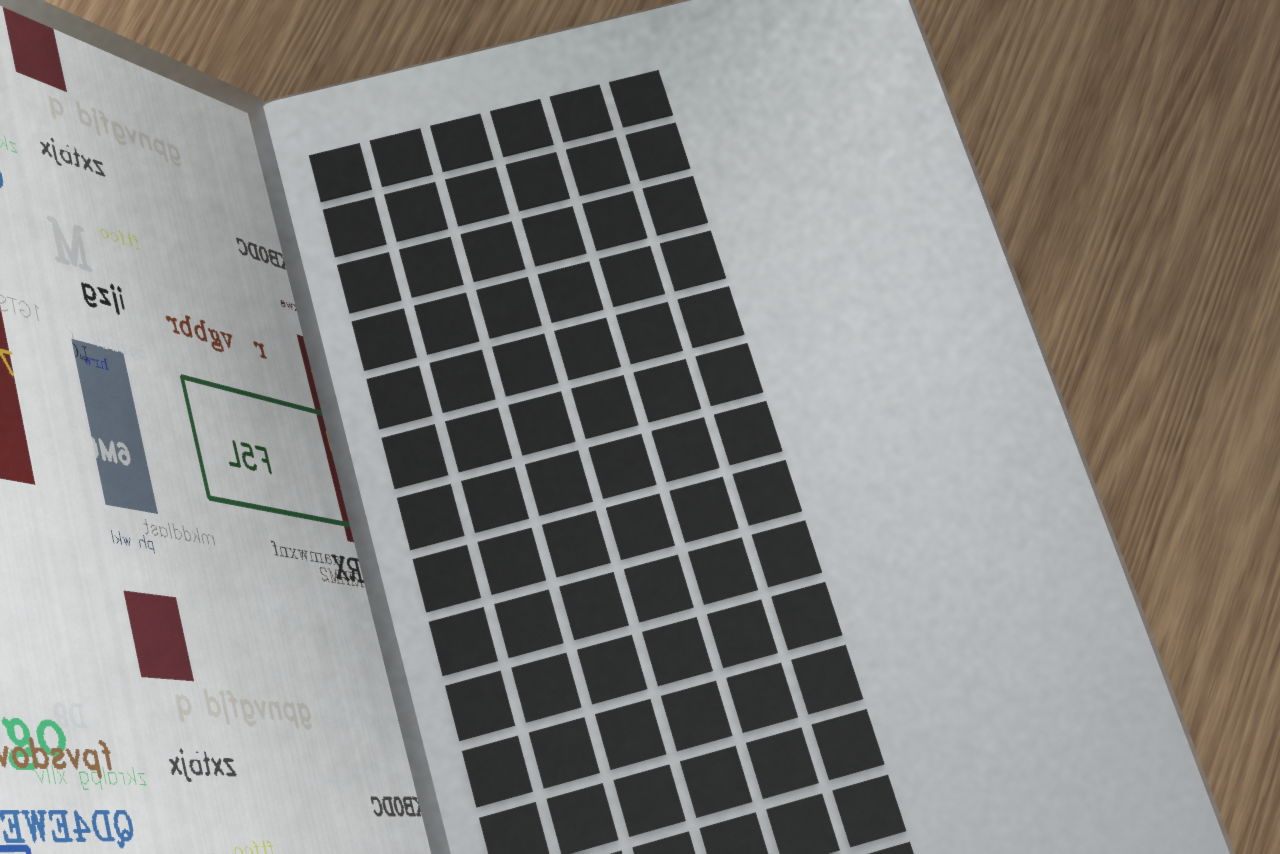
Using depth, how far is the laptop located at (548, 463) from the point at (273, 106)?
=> 14.5 cm.
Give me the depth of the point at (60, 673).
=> 46.6 cm.
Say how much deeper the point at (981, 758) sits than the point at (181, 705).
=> 8.0 cm.
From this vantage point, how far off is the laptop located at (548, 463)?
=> 60.3 cm.
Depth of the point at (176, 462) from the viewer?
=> 53.3 cm.
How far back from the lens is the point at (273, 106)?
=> 64.3 cm.
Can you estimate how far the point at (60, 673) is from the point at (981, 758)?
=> 25.2 cm.
